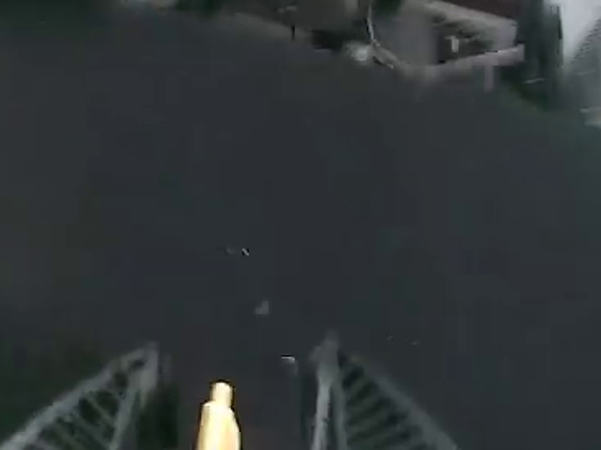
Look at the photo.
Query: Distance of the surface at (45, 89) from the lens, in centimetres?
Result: Roughly 38.4 centimetres
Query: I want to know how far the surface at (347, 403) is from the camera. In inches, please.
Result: Roughly 4.5 inches
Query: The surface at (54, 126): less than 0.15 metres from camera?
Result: No
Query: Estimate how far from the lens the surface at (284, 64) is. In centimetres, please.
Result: Roughly 43.0 centimetres
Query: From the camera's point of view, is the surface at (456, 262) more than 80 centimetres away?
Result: No
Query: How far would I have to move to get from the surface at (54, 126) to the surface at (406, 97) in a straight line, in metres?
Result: Roughly 0.196 metres
